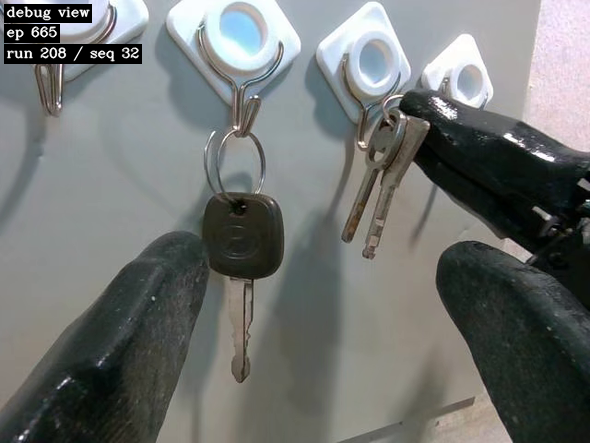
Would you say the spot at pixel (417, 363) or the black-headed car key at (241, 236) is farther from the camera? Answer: spot at pixel (417, 363)
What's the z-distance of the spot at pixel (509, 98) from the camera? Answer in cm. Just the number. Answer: 22.7
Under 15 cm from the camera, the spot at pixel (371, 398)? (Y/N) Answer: N
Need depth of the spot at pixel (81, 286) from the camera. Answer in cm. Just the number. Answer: 13.1
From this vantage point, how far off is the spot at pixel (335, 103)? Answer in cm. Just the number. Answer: 17.0
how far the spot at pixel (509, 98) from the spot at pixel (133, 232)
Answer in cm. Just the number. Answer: 22.4
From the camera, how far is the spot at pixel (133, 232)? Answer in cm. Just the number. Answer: 13.5
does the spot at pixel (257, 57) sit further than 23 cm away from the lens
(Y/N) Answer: N
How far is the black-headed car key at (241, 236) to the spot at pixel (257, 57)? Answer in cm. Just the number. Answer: 7.0
